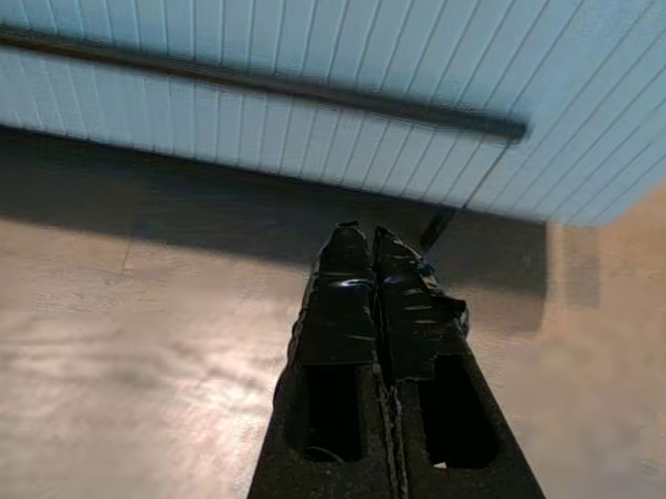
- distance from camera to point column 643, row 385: 77.5 cm
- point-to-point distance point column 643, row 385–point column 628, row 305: 9.8 cm
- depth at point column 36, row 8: 50.6 cm
